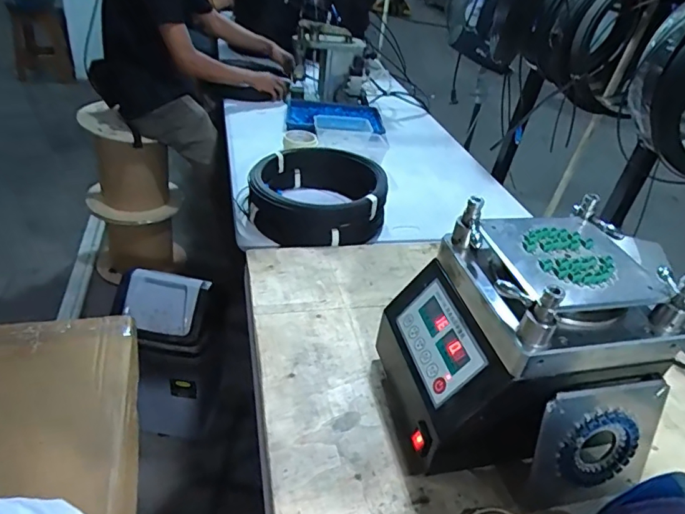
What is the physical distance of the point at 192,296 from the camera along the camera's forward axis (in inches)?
49.78

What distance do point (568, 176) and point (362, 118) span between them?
0.690 m

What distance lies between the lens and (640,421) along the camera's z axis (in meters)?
0.598

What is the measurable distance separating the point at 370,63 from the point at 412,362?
1.411 meters

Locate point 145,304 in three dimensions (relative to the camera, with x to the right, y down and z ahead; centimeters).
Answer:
(-50.9, 12.2, 126.9)

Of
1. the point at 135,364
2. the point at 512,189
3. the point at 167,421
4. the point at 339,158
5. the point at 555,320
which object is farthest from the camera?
the point at 512,189

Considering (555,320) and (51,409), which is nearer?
(555,320)

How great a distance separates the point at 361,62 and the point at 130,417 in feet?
4.634

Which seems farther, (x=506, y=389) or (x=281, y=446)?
(x=281, y=446)

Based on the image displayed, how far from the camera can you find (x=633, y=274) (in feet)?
1.858

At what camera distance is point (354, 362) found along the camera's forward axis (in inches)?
30.66

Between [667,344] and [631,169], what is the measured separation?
1.894 ft

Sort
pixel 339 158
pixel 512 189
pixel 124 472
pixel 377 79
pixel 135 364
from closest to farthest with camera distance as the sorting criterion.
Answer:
1. pixel 124 472
2. pixel 135 364
3. pixel 339 158
4. pixel 377 79
5. pixel 512 189

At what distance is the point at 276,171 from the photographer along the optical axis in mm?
1205

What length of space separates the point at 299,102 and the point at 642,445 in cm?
156.6

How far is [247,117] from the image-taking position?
1798mm

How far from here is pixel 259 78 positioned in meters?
1.774

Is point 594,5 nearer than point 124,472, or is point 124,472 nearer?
point 124,472

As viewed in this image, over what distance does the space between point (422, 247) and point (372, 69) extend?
3.337ft

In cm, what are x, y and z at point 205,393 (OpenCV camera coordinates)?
(-38.2, 38.0, 137.0)

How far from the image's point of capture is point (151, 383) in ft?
4.391

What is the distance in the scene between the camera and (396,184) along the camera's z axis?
1.331 m

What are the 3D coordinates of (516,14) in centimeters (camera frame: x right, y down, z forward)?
(39.2, -54.7, 110.8)
